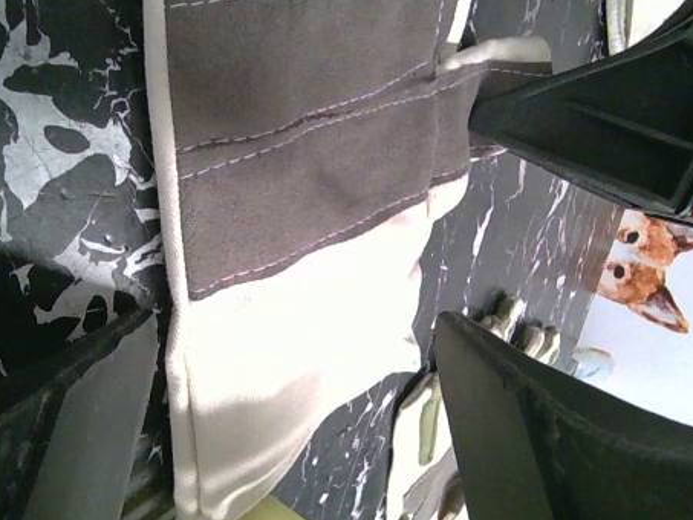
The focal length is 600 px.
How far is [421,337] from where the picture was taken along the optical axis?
1.021 ft

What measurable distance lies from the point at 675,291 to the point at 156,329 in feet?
2.36

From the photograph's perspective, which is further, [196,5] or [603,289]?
[603,289]

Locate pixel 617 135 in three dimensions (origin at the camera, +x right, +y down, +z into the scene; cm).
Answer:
(10.2, -4.7, 23.3)

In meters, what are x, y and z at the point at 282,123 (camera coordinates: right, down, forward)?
(-0.016, -0.033, 0.145)

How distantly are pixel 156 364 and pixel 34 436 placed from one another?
0.253ft

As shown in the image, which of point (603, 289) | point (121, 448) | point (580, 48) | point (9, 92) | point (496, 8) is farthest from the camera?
point (603, 289)

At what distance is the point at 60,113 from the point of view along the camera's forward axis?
109 millimetres

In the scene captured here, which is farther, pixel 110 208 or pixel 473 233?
pixel 473 233

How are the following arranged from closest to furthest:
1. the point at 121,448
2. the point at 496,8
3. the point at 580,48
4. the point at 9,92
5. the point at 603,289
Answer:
the point at 9,92, the point at 121,448, the point at 496,8, the point at 580,48, the point at 603,289

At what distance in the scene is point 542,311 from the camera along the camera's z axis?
0.52 m

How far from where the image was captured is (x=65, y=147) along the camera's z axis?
11.2 cm

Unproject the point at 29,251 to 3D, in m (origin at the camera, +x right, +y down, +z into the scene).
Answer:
(-0.063, -0.002, 0.115)

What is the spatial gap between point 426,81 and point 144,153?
10.5cm

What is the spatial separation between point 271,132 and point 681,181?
160mm

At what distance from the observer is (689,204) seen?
0.22 meters

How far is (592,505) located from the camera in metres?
0.07

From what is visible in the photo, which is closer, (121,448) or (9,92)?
(9,92)

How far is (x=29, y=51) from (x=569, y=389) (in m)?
0.11

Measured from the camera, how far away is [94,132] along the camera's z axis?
0.381ft

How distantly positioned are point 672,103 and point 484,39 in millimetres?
73

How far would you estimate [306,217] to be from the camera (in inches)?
6.42

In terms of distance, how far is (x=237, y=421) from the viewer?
0.568ft
